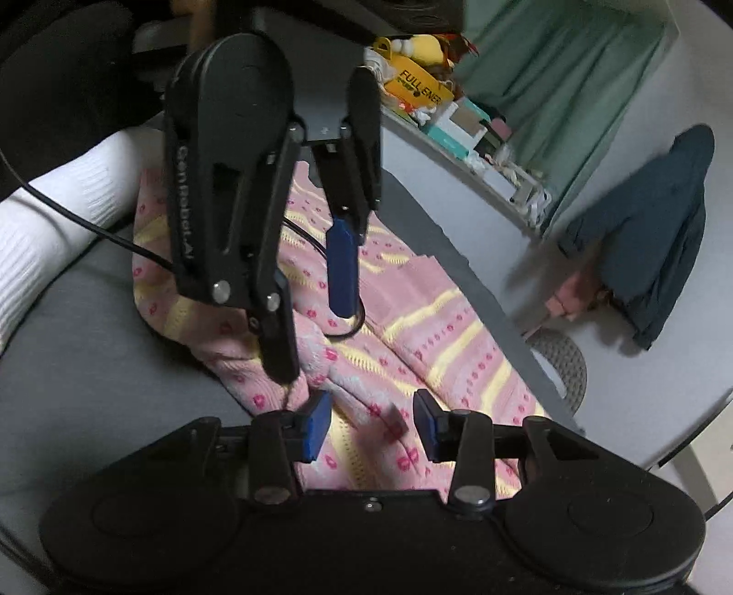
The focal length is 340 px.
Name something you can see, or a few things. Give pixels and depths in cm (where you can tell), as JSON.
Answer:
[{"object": "sweater", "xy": [435, 338], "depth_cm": 32.5}, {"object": "black cable", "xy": [114, 238]}, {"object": "dark jacket", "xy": [650, 238], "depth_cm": 93.4}, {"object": "white sock", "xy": [82, 181]}]

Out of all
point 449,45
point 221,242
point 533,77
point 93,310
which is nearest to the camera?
point 221,242

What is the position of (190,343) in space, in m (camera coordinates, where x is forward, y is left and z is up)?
(0.160, 0.094, -0.012)

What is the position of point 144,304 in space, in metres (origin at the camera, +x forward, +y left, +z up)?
(0.165, 0.130, 0.009)

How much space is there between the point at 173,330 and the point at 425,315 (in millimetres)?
247

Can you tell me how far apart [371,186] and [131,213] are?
0.191 meters

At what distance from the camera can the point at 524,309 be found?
1.694 metres

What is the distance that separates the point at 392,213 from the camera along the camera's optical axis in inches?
24.59

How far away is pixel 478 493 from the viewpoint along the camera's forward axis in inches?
2.24

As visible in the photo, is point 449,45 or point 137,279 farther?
point 449,45

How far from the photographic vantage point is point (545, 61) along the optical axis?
1171 mm

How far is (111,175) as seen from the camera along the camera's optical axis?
159mm

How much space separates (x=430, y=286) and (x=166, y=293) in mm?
282

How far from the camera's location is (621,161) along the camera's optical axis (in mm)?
1115

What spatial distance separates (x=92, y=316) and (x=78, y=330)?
13 millimetres

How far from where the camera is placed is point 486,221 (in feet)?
3.963

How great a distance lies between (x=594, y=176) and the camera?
3.783 feet

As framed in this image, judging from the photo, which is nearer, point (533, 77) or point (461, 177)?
point (461, 177)
